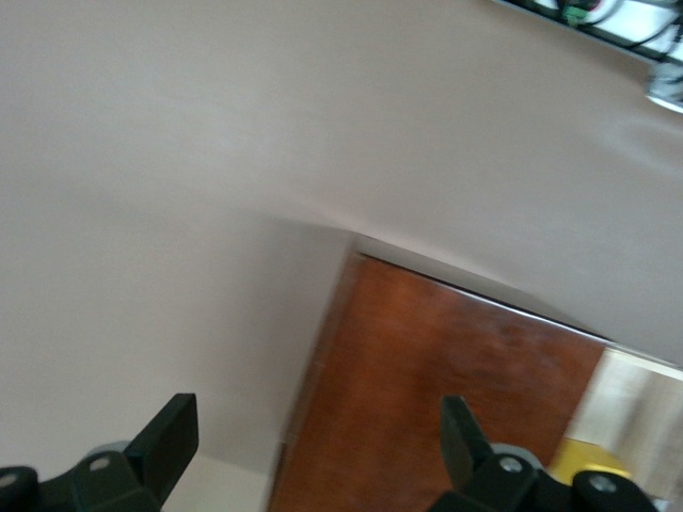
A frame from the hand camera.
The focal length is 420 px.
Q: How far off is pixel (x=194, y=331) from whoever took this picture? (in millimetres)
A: 613 millimetres
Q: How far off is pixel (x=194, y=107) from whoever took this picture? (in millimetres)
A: 566 millimetres
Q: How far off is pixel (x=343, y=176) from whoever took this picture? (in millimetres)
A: 579 millimetres
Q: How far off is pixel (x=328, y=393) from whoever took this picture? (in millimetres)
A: 401 millimetres
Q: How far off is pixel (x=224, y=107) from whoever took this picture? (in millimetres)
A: 566 millimetres
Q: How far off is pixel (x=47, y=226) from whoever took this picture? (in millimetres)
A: 590 millimetres
